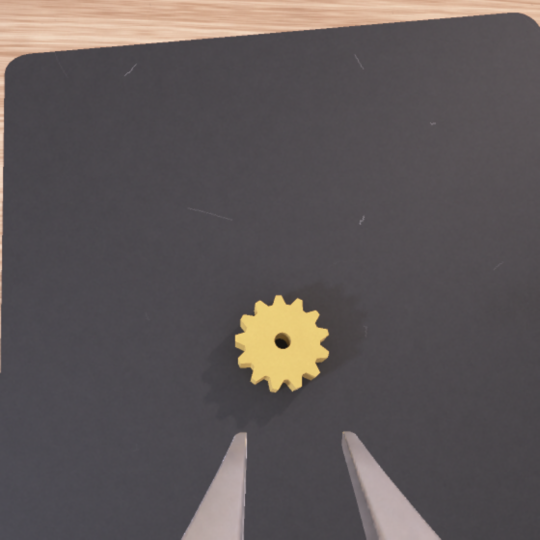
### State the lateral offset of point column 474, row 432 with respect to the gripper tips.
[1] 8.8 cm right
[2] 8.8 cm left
[1] 8.8 cm right

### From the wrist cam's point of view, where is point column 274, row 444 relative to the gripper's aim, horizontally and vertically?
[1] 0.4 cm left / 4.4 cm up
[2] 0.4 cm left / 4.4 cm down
[2] 0.4 cm left / 4.4 cm down

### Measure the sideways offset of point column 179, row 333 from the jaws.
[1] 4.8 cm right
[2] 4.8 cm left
[2] 4.8 cm left

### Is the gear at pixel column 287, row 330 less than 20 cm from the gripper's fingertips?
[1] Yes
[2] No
[1] Yes

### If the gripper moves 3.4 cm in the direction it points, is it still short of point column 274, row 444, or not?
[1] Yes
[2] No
[1] Yes

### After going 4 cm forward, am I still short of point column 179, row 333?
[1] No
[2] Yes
[2] Yes

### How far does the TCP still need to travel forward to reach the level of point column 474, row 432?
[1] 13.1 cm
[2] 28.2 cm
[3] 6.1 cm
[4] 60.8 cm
[3] 6.1 cm

